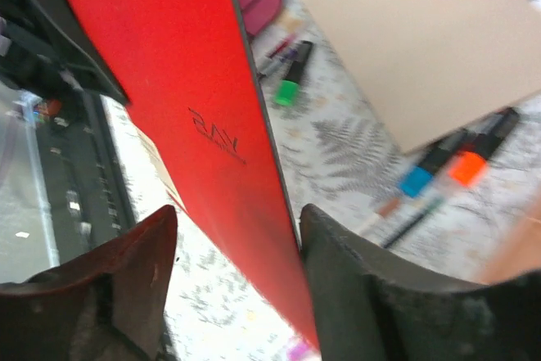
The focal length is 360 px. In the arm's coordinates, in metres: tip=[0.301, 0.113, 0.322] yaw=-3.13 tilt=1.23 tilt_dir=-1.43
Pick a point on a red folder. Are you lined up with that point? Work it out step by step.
Red folder: pixel (184, 117)
Going straight down, the gripper lands at: (255, 222)
Gap right in the image ≈ -0.031 m
Gap up in the image ≈ 0.053 m
Image right, in the arm's axes = (cos(yaw), sin(yaw)) = (cos(-3.13), sin(-3.13)) = (-1.000, -0.012)
Image up, in the arm's axes = (-sin(yaw), cos(yaw)) = (0.012, -1.000)
Move = gap right × image right + gap up × image up = -0.031 × (-1.000, -0.012) + 0.053 × (0.012, -1.000) = (0.032, -0.053) m
New position = tip + move = (0.301, 0.113) + (0.032, -0.053) = (0.333, 0.060) m
Distance to move = √(0.032² + (-0.053)²) = 0.062 m
Lined up (within 0.02 m)? 0.062 ≥ 0.02, so no
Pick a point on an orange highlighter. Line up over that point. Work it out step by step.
Orange highlighter: pixel (469, 168)
Going straight down, the gripper lands at: (255, 222)
Gap right in the image ≈ 0.170 m
Gap up in the image ≈ 0.101 m
Image right, in the arm's axes = (cos(yaw), sin(yaw)) = (cos(-3.13), sin(-3.13)) = (-1.000, -0.012)
Image up, in the arm's axes = (-sin(yaw), cos(yaw)) = (0.012, -1.000)
Move = gap right × image right + gap up × image up = 0.170 × (-1.000, -0.012) + 0.101 × (0.012, -1.000) = (-0.169, -0.103) m
New position = tip + move = (0.301, 0.113) + (-0.169, -0.103) = (0.132, 0.010) m
Distance to move = √((-0.169)² + (-0.103)²) = 0.198 m
Lined up to begin with (within 0.02 m)? 0.198 ≥ 0.02, so no
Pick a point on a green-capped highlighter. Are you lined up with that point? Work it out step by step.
Green-capped highlighter: pixel (286, 95)
Going straight down, the gripper lands at: (255, 222)
Gap right in the image ≈ -0.036 m, ignoring height (the point only appears right of the landing spot because of the viewpoint)
Gap up in the image ≈ 0.234 m
Image right, in the arm's axes = (cos(yaw), sin(yaw)) = (cos(-3.13), sin(-3.13)) = (-1.000, -0.012)
Image up, in the arm's axes = (-sin(yaw), cos(yaw)) = (0.012, -1.000)
Move = gap right × image right + gap up × image up = -0.036 × (-1.000, -0.012) + 0.234 × (0.012, -1.000) = (0.039, -0.234) m
New position = tip + move = (0.301, 0.113) + (0.039, -0.234) = (0.340, -0.121) m
Distance to move = √(0.039² + (-0.234)²) = 0.237 m
Lined up (within 0.02 m)? 0.237 ≥ 0.02, so no
